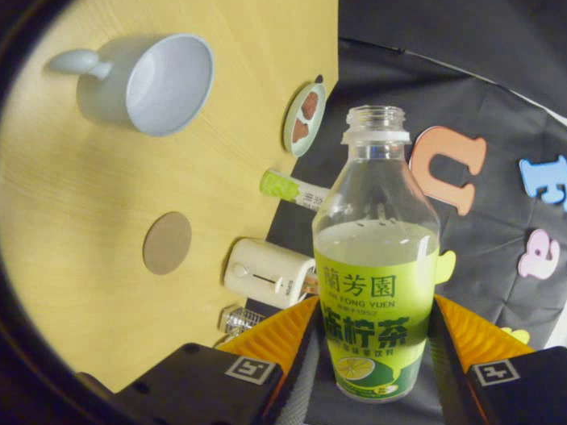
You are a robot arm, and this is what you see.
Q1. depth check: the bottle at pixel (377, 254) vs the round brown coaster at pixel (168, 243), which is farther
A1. round brown coaster

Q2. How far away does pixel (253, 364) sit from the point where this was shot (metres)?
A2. 0.088

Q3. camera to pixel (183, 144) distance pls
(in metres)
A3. 0.383

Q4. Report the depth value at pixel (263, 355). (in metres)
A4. 0.103

